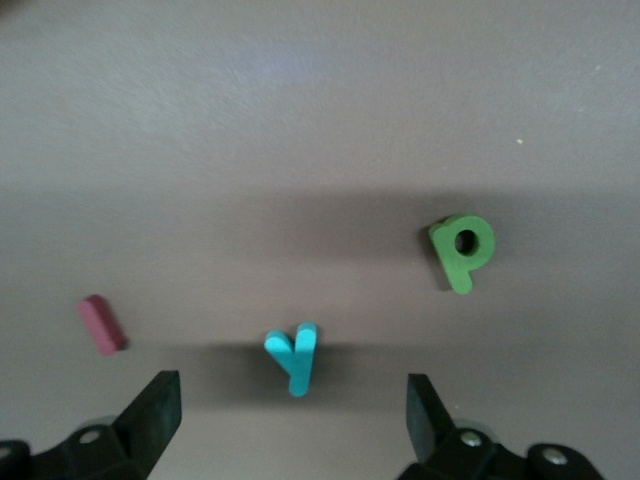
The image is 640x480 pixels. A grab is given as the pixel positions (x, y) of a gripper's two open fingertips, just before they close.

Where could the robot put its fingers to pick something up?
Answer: [[255, 367], [341, 346]]

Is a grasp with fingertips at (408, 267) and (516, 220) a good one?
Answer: Yes

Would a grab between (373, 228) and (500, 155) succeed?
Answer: No

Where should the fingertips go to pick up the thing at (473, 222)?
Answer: [[415, 272], [514, 225]]

